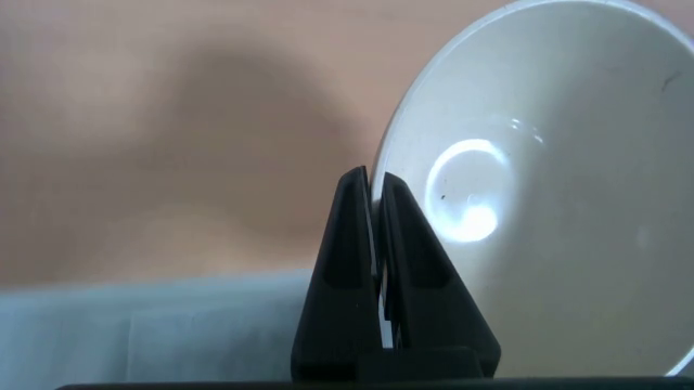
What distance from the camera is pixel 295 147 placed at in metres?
0.297

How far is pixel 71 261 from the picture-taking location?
0.755ft

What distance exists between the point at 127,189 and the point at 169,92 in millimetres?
83

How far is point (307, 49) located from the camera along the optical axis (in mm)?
327

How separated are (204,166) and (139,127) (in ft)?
0.177

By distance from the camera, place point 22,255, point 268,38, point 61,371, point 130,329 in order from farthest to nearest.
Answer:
point 130,329, point 61,371, point 268,38, point 22,255

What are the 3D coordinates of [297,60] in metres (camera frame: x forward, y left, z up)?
(0.321, 0.045, 0.126)

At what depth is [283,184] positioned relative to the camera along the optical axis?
0.285m

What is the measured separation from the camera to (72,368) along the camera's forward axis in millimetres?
565

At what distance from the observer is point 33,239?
0.730ft

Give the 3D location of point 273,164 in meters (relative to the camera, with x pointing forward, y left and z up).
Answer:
(0.286, 0.059, 0.029)

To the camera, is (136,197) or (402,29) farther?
(402,29)

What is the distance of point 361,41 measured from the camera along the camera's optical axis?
0.349 metres

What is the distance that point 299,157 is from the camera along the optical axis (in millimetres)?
295

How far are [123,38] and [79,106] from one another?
6.7cm

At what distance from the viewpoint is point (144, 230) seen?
0.247m

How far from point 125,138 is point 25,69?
0.080 m

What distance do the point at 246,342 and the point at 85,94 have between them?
0.806m

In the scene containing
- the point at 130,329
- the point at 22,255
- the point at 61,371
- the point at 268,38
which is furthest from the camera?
the point at 130,329

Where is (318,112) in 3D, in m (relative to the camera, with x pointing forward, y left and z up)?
(0.313, 0.025, 0.077)

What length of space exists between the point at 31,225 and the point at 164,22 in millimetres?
183

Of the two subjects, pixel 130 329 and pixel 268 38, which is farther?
pixel 130 329

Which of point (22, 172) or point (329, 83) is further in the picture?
point (329, 83)
